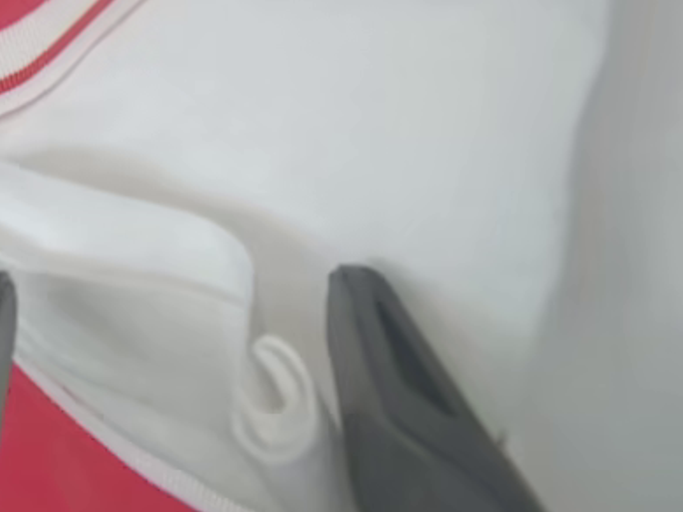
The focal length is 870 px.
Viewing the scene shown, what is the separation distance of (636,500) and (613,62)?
0.051 metres

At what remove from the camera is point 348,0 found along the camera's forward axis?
0.112m

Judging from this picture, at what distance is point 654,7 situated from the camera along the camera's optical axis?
107mm

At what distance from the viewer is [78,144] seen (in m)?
0.132

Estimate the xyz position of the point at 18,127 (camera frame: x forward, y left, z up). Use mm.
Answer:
(138, 54, 21)

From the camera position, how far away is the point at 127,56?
12.7 centimetres

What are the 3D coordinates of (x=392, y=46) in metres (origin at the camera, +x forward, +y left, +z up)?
(0.111, -0.006, 0.026)

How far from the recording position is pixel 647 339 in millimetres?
112

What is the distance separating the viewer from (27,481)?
0.161 metres

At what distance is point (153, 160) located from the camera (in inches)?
4.95

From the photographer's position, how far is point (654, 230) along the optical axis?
110 mm

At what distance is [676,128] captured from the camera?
109 millimetres

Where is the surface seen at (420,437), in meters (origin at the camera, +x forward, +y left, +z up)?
(0.085, -0.007, -0.016)
